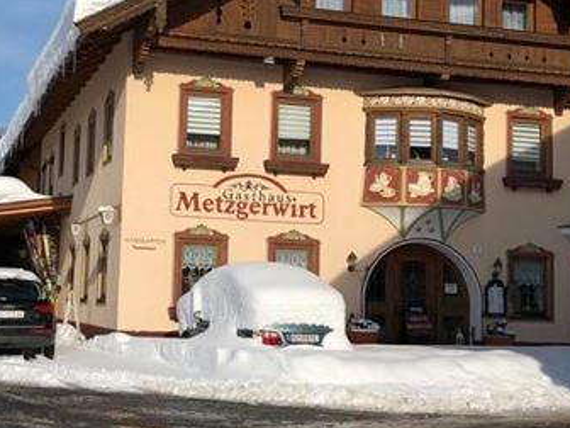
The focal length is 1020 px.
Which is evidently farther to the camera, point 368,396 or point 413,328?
point 413,328

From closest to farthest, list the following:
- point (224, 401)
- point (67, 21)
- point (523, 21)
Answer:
point (224, 401)
point (67, 21)
point (523, 21)

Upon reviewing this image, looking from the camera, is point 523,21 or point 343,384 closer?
point 343,384

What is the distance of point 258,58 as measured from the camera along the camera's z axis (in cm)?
2297

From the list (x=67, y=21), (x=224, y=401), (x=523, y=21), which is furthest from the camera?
(x=523, y=21)

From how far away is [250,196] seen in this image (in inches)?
907

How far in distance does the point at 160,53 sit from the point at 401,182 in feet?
20.4

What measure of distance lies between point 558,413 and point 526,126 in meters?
11.9

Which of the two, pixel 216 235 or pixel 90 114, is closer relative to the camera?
pixel 216 235

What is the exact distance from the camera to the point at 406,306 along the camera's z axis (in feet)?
82.2

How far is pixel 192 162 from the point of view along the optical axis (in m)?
22.5

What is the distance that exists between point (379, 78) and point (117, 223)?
7.01 metres

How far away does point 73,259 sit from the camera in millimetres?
27792

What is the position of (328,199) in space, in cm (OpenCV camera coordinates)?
(97, -34, 2360)

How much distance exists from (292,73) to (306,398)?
964 cm

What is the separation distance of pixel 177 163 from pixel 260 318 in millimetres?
5466

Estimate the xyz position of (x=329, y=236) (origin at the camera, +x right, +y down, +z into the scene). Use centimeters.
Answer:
(100, 51, 2355)

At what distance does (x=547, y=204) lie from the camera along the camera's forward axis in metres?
25.6

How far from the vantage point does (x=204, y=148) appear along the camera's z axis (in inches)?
900

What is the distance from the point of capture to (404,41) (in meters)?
23.8

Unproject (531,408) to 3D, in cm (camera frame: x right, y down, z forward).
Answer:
(364, 288, 1570)

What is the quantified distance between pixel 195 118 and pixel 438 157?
5.75 m

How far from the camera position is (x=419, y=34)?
23.9m
